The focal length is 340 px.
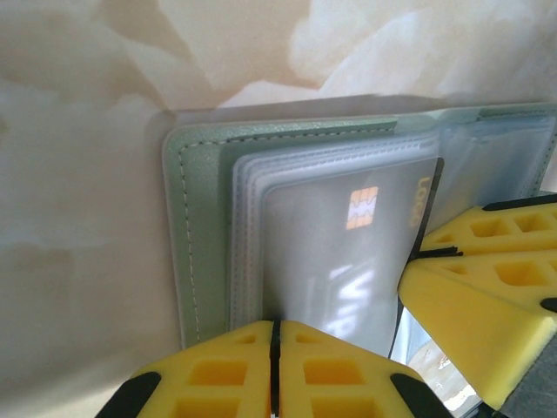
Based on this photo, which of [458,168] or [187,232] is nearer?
[187,232]

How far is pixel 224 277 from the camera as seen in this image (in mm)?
85

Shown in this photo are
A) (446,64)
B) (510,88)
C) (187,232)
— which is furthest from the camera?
(510,88)

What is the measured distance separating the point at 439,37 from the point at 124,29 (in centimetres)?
8.0

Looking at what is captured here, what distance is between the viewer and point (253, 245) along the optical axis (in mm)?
79

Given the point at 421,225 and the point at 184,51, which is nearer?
the point at 184,51

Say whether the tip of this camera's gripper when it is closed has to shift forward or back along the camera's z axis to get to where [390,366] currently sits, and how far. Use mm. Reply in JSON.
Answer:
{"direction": "back", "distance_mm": 28}

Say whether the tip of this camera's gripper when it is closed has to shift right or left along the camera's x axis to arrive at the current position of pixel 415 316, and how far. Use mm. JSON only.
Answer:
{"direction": "right", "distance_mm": 46}

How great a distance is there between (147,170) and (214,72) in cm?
2.3

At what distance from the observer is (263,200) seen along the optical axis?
75 mm

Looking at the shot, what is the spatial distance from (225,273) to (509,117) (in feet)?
0.369

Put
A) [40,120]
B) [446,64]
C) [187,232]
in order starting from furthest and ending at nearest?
[446,64]
[187,232]
[40,120]

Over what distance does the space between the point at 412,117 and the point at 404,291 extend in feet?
0.187

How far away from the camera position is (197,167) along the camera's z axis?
71 mm

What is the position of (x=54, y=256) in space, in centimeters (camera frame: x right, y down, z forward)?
(-4.2, 0.9, 6.5)

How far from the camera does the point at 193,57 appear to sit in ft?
0.207

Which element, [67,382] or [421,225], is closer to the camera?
[67,382]

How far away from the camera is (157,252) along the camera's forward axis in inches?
2.99

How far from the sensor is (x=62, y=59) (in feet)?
0.176

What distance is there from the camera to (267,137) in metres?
0.075

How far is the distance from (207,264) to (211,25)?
0.050 meters

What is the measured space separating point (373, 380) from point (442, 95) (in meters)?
0.084

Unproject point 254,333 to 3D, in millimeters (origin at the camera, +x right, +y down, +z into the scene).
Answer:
(-4, 29, 81)

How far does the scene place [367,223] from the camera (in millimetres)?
95

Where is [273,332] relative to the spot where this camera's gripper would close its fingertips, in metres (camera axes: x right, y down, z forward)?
(-0.001, -0.006, -0.012)

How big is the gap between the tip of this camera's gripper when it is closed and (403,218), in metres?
0.051

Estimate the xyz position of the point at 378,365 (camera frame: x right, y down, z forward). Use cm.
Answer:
(2.1, 3.0, 6.6)
